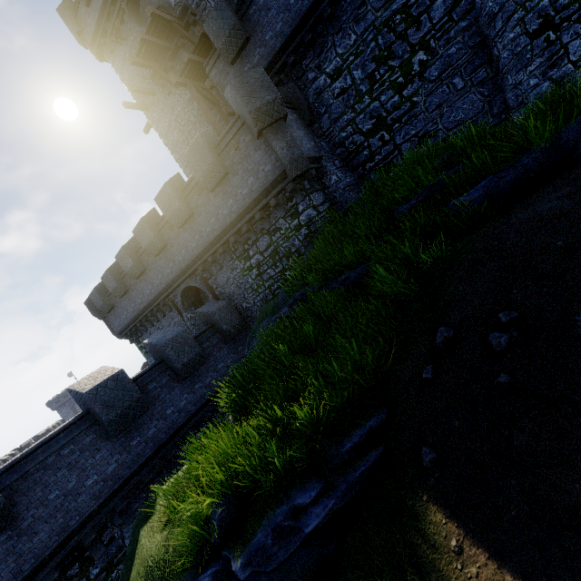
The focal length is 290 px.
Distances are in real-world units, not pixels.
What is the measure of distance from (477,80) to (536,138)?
610 cm

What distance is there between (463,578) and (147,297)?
19455mm

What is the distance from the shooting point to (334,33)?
1123cm

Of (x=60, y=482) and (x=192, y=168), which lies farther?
(x=192, y=168)

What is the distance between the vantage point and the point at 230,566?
4.68 metres

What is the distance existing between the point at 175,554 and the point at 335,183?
12.4 metres

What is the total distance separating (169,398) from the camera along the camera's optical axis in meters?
11.5

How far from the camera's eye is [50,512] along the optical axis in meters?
8.12

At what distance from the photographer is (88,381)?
395 inches

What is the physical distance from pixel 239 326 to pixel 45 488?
8.84 m

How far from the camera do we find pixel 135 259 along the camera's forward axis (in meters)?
17.4

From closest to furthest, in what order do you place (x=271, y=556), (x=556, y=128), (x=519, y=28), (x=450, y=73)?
(x=271, y=556), (x=556, y=128), (x=519, y=28), (x=450, y=73)

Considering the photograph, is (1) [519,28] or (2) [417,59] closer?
(1) [519,28]

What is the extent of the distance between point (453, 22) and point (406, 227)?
812 centimetres

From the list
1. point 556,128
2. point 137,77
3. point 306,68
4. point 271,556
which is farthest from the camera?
point 137,77

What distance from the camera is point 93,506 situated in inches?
344

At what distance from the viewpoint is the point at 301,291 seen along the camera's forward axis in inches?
364

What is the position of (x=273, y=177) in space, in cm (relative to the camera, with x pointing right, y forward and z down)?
(-66, 1138, -443)

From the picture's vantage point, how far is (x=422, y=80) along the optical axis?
10.7m

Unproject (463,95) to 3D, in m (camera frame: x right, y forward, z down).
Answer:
(6.14, 10.32, -6.92)

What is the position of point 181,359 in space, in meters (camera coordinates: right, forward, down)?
(-4.52, 12.00, 2.87)

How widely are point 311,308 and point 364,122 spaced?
350 inches

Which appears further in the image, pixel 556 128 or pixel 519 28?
pixel 519 28
